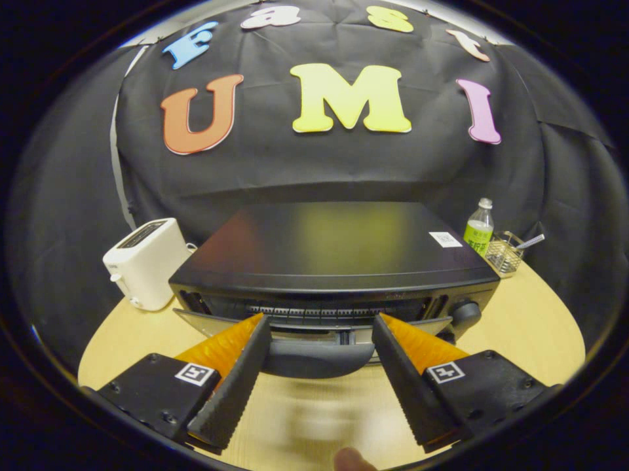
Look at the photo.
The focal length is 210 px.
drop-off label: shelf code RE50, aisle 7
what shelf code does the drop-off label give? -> the shelf code is RE50.
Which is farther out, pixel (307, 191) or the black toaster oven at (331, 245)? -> pixel (307, 191)
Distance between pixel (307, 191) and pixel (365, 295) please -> 45.4cm
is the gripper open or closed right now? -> it's open
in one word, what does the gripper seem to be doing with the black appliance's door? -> opening
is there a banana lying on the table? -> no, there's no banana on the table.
